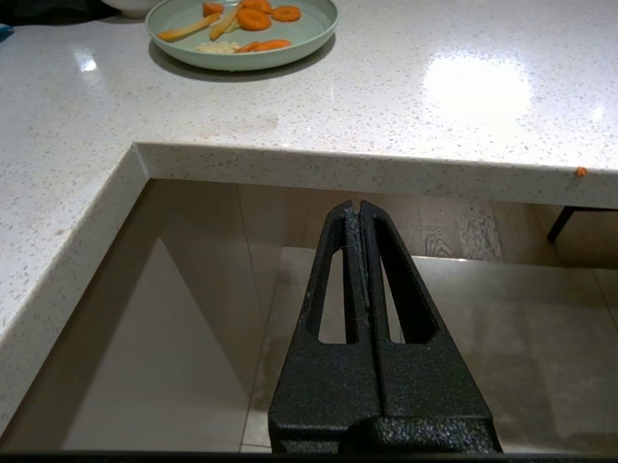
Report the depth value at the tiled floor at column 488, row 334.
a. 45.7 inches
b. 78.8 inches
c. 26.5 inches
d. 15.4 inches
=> a. 45.7 inches
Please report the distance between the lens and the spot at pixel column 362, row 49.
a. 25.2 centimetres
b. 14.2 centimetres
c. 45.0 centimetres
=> c. 45.0 centimetres
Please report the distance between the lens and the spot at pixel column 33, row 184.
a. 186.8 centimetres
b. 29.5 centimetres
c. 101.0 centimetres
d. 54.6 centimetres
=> b. 29.5 centimetres
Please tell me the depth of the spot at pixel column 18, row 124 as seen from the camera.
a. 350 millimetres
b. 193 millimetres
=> a. 350 millimetres
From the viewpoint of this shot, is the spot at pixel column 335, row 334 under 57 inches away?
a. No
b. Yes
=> b. Yes
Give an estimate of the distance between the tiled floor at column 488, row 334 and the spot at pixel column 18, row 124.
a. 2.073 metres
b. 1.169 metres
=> b. 1.169 metres
